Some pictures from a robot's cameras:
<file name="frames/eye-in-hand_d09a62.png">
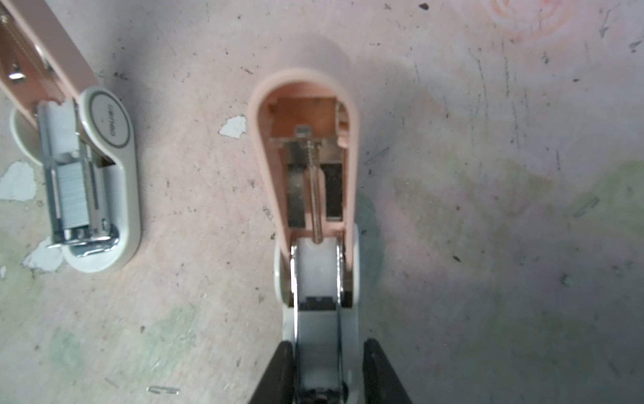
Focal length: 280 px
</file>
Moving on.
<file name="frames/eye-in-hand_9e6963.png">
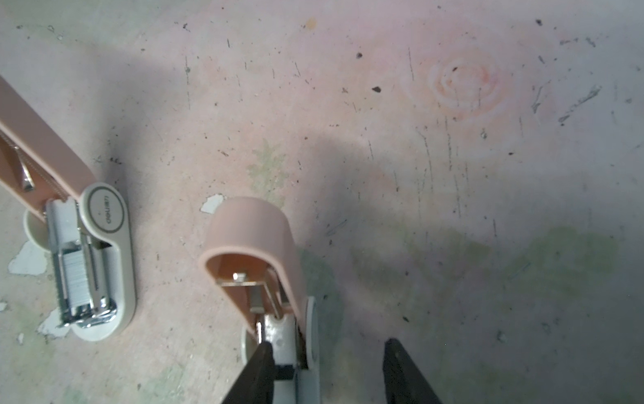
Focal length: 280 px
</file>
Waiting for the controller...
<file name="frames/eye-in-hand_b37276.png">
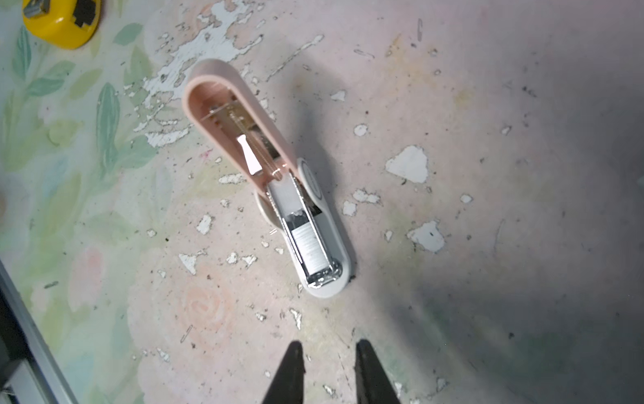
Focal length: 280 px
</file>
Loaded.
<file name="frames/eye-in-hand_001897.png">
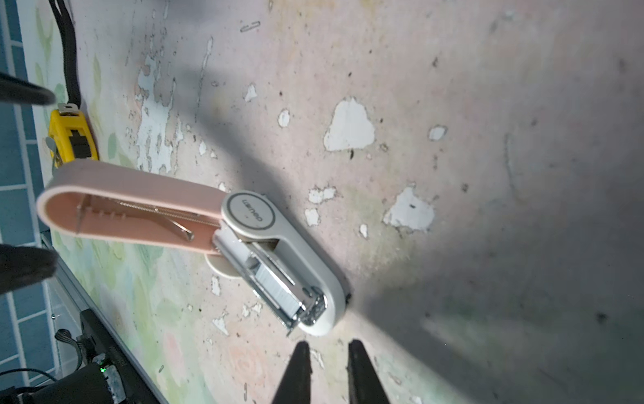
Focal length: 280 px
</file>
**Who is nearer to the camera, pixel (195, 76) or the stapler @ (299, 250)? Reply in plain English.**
From the camera's viewpoint, the closer of pixel (195, 76) and the stapler @ (299, 250) is the stapler @ (299, 250).

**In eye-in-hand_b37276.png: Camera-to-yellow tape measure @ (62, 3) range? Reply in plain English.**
Along the camera's viewing axis, the yellow tape measure @ (62, 3) is 19.9 cm out.

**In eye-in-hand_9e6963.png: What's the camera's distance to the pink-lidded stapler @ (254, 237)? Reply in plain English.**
Along the camera's viewing axis, the pink-lidded stapler @ (254, 237) is 6.8 cm out.

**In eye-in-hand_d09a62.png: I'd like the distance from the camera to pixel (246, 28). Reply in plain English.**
Pixel (246, 28) sits 12.9 cm from the camera.

